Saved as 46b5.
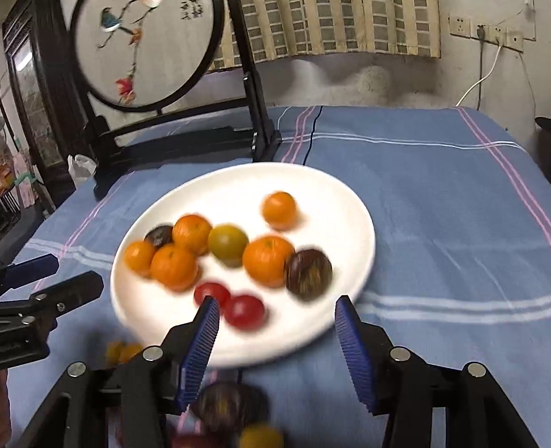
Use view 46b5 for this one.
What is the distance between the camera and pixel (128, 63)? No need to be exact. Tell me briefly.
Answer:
Somewhere near 341 mm.
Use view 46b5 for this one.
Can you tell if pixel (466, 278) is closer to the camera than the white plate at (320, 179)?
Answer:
Yes.
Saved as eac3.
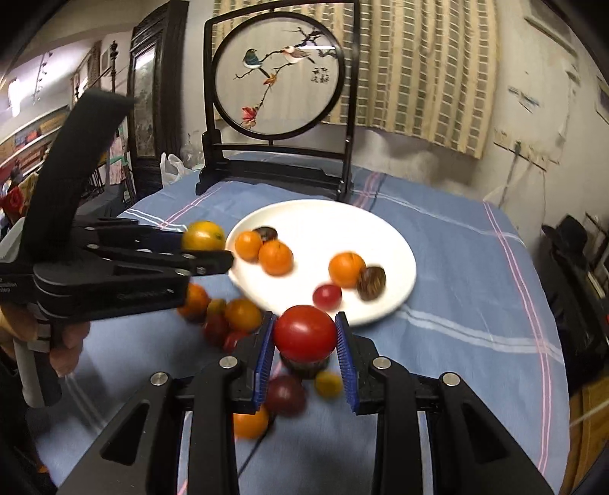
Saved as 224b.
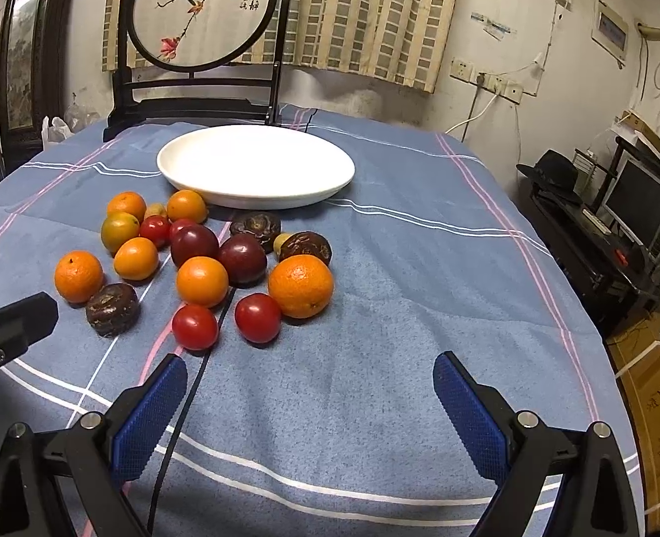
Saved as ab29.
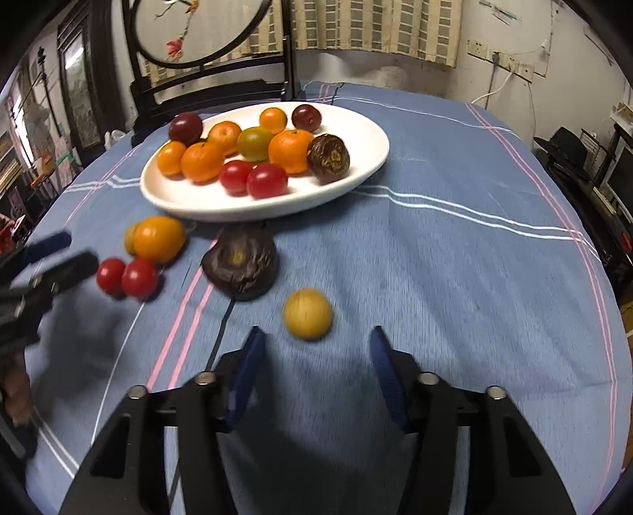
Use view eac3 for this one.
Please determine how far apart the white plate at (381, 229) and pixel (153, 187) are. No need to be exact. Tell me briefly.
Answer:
About 1779 mm apart.
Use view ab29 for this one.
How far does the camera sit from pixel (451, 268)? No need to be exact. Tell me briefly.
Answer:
That's 148 mm.
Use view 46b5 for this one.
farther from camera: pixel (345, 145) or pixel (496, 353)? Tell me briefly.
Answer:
Pixel (345, 145) is deeper.
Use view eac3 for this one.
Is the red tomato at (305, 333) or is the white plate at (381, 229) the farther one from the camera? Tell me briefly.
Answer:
My answer is the white plate.
